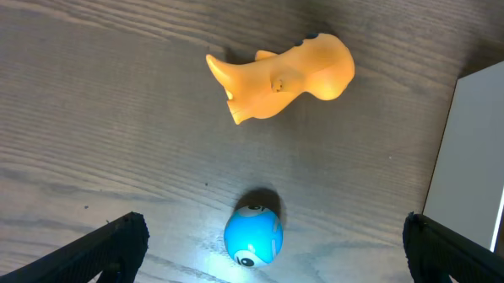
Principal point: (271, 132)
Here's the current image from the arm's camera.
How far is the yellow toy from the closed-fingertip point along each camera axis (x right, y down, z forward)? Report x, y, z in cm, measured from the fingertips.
(-0.7, -7.9, 16.6)

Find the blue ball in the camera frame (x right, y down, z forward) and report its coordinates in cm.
(-1.6, 9.1, 25.4)

